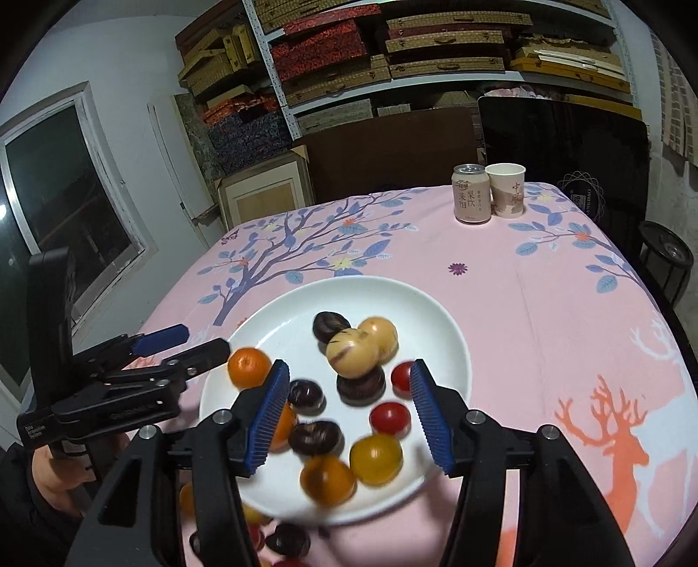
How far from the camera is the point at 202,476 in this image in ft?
0.162

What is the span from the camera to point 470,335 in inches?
9.96

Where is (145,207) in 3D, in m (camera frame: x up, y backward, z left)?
(0.483, -1.078, 1.105)

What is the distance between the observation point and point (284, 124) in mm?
1230

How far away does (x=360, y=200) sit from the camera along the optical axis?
58.2cm

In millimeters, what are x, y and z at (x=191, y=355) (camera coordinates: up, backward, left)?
(-38, -149, 103)

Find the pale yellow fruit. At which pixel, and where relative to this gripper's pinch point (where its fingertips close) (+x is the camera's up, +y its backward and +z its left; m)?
(354,353), offset (-0.009, -0.084, -0.001)

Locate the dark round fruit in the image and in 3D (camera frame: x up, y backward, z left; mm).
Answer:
[329, 325], at (-28, -273, 22)

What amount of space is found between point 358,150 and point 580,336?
1.251 meters

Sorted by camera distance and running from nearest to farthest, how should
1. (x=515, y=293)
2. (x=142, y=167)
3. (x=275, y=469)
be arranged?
(x=275, y=469) → (x=515, y=293) → (x=142, y=167)

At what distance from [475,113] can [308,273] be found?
1.112 meters

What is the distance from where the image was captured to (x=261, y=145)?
1343mm

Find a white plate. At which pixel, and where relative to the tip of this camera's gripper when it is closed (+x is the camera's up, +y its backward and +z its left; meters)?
(440,314), offset (0.021, -0.111, -0.082)

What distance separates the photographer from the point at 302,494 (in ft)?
0.544

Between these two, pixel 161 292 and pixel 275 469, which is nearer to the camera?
pixel 275 469

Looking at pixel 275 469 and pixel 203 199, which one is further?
pixel 203 199

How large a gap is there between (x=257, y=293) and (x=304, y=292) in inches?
5.11

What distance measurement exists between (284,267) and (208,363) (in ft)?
1.008

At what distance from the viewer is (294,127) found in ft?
3.918

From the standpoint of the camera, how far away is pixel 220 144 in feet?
4.524
